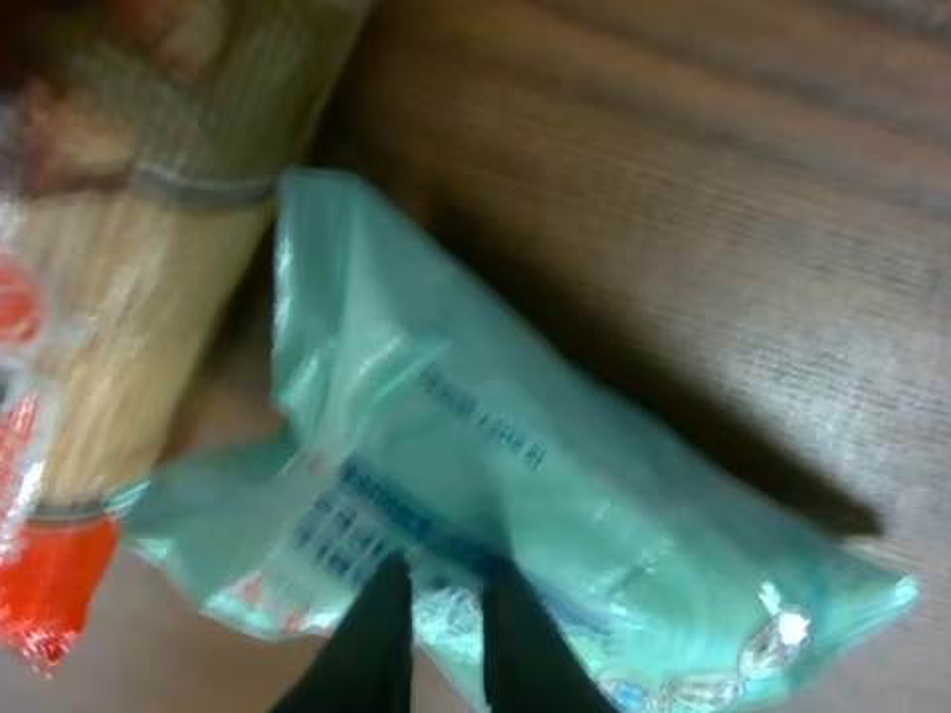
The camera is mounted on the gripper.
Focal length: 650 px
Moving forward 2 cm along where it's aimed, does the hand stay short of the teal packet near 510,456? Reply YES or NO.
NO

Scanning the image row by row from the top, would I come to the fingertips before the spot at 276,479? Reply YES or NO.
NO

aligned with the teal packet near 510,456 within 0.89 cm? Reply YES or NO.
NO

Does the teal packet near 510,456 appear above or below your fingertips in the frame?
above

